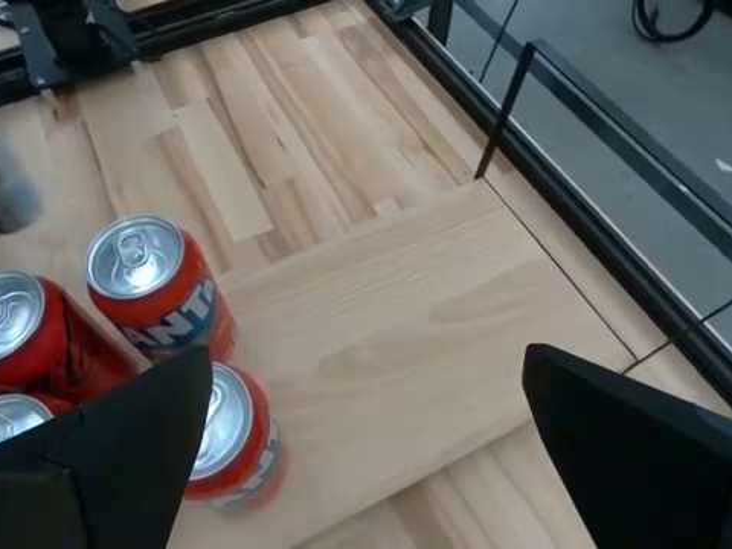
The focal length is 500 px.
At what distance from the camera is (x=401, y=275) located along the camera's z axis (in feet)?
1.323

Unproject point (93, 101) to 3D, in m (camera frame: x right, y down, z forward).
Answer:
(-0.317, -0.202, 0.553)

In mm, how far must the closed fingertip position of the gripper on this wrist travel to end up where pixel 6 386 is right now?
228

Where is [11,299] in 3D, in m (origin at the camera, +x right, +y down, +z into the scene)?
(-0.185, 0.013, 0.243)

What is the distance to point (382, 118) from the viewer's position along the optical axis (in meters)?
0.554

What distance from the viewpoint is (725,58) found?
1.912 meters

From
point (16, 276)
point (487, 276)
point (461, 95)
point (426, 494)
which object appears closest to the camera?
point (16, 276)

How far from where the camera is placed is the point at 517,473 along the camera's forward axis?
36.9 cm

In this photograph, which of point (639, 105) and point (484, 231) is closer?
point (484, 231)

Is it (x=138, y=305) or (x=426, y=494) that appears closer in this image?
(x=138, y=305)

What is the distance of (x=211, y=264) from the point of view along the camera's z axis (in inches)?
17.73

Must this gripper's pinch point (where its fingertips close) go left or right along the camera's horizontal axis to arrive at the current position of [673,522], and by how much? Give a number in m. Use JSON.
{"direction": "right", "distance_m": 0.040}

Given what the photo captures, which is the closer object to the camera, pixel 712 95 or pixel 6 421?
pixel 6 421

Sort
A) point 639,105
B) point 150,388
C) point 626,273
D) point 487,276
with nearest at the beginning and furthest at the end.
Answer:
point 150,388, point 487,276, point 626,273, point 639,105

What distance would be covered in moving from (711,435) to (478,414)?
29.4cm

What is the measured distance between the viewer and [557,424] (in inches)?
3.83

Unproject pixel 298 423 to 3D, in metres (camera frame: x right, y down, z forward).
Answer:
(-0.047, 0.103, 0.340)

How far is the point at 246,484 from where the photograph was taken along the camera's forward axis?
0.230 metres

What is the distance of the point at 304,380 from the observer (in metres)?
0.356

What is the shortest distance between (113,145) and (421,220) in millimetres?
348

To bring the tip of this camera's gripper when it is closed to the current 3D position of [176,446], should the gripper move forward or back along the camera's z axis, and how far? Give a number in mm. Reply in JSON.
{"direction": "back", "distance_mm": 25}

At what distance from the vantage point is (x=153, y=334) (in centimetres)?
27.1

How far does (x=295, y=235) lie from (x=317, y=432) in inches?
7.86

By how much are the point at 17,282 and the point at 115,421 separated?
235 millimetres

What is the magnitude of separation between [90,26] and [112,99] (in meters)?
0.085

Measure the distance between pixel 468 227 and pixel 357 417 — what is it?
187 mm

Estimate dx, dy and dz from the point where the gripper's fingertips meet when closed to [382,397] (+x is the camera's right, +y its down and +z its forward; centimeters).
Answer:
(0.9, 6.8, 24.3)
